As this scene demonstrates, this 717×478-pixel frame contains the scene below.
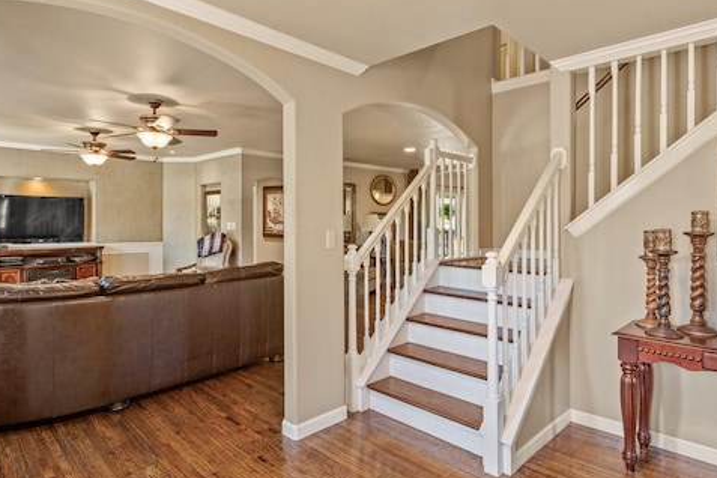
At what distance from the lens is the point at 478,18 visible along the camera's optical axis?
7.89 feet

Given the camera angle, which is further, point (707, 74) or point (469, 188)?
point (469, 188)

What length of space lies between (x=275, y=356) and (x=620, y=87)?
352cm

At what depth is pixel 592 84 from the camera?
3.04m

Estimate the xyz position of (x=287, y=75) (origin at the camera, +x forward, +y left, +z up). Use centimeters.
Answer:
(266, 44, 99)

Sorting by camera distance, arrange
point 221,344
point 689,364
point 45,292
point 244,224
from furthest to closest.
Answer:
point 244,224, point 221,344, point 45,292, point 689,364

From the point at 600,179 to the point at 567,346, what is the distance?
3.92 feet

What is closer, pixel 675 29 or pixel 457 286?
pixel 675 29

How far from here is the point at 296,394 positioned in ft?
9.03

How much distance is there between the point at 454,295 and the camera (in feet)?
11.3

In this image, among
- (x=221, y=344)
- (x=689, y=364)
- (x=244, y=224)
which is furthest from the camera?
(x=244, y=224)

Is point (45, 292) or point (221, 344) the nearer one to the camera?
point (45, 292)

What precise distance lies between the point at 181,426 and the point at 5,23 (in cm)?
276

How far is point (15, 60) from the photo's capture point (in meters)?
3.10

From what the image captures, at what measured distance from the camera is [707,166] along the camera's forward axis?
2.65 m

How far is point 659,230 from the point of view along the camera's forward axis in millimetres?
2549

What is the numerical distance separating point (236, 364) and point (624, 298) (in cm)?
294

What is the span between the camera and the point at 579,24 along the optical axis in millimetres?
2562

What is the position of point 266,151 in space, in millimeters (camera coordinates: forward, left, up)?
(7246, 1538, 1459)

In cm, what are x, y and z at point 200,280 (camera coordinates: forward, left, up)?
(360, 132, -34)

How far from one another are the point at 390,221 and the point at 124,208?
6041mm

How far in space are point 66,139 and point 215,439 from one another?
17.4ft

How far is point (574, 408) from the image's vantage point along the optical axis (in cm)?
313
